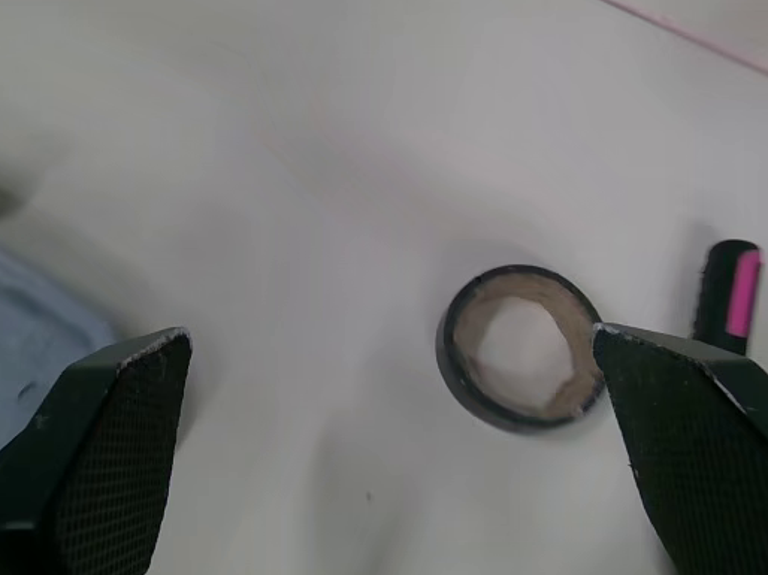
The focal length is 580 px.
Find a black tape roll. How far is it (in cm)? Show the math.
Location: (531, 283)
Edges: (514, 265), (523, 430)
Apparent size = sqrt((523 - 514)**2 + (430 - 265)**2) = 165 px
Actual size ~ 4.4 cm
Distance = focal length * actual size / apparent size = 580 * 4.4 / 165 = 15.5 cm
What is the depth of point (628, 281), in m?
0.160
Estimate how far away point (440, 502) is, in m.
0.139
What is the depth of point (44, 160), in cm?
16.3
